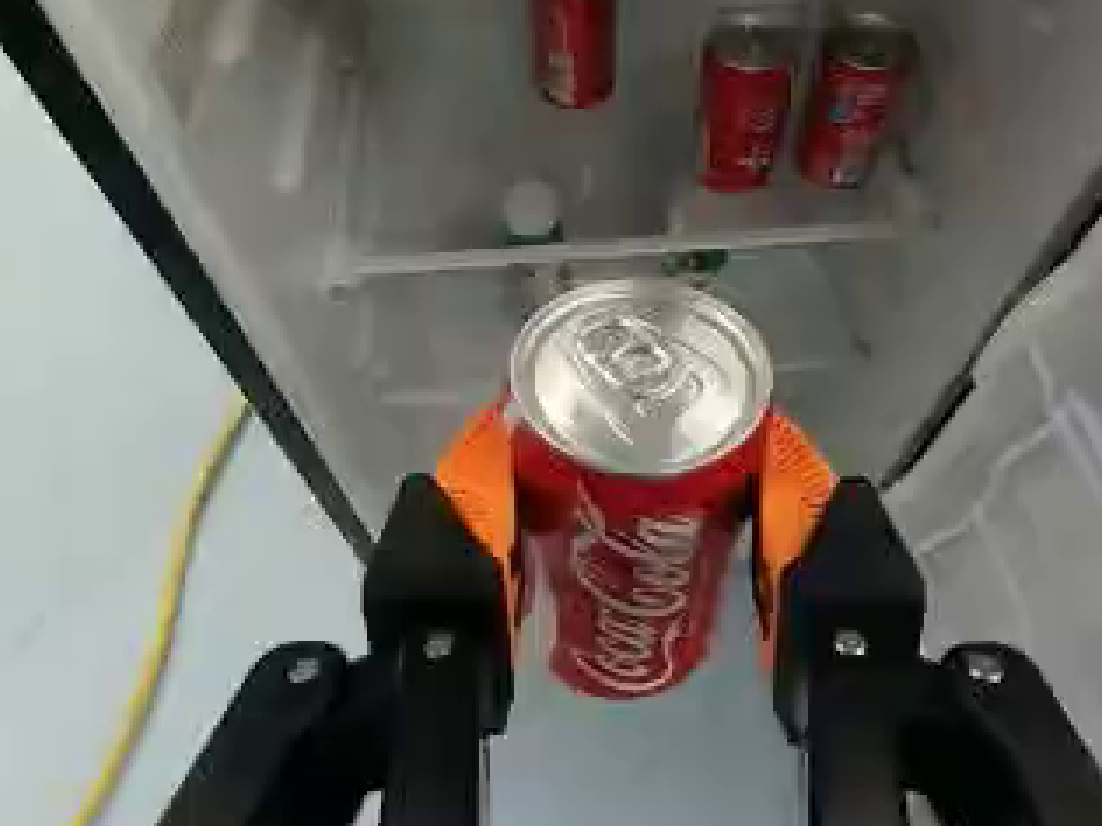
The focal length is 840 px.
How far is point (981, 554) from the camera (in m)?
0.429
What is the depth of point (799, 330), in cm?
71.4
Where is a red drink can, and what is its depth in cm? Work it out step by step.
Location: (750, 50)
Endpoints: (746, 15), (746, 187)
Apparent span = 187 - 15 = 172 px
Actual span: about 10.5 cm
Distance from the camera = focal length * actual span / apparent span = 840 * 10.5 / 172 = 51.3 cm
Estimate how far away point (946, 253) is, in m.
0.547
